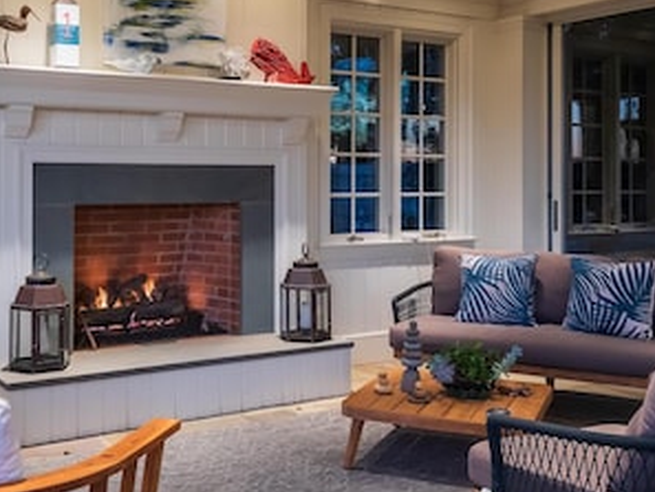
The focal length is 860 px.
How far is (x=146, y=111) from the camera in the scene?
188 inches

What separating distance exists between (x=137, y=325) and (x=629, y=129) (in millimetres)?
3728

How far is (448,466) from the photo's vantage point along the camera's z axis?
4103mm

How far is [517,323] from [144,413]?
217 centimetres

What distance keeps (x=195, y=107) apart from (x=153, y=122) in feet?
0.85

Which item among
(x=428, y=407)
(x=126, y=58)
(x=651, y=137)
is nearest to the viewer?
(x=428, y=407)

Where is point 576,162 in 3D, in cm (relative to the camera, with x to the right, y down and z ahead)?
(190, -66, 675)

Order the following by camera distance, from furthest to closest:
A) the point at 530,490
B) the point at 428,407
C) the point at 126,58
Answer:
the point at 126,58, the point at 428,407, the point at 530,490

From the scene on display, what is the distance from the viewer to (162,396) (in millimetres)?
4671

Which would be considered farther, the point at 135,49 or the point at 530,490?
the point at 135,49

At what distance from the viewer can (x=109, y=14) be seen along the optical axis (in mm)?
4694

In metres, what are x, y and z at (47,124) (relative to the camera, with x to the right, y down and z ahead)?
(-1.52, -0.66, 4.53)

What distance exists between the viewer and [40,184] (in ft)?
15.1

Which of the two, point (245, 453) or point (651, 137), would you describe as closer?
point (245, 453)

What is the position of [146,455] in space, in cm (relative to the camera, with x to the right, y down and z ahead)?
(-46, 52, 219)

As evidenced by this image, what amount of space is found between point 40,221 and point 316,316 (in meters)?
1.74

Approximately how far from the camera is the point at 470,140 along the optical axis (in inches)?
265

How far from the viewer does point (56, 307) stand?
173 inches

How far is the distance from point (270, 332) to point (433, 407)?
1.84 metres

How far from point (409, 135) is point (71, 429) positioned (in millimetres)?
3380

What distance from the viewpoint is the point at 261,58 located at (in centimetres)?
519

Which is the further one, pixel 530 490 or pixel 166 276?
pixel 166 276

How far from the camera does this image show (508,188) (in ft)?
22.1
